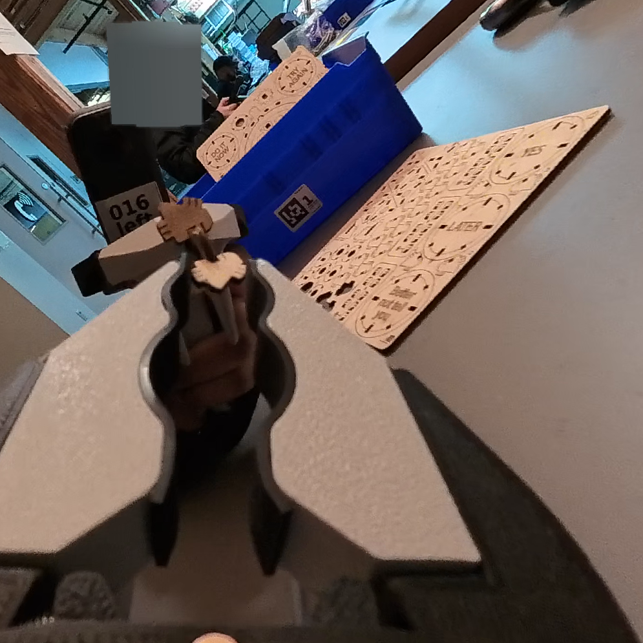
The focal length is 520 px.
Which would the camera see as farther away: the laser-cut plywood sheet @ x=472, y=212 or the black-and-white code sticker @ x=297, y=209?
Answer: the black-and-white code sticker
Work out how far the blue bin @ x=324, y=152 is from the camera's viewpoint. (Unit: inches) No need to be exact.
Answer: approx. 19 in
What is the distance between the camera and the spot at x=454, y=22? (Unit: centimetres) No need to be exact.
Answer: approx. 74 cm
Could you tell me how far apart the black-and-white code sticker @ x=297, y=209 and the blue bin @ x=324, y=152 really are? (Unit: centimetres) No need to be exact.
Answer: approx. 6 cm
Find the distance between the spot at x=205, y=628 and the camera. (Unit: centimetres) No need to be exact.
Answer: approx. 5 cm
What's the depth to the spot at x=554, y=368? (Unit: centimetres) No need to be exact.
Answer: approx. 21 cm
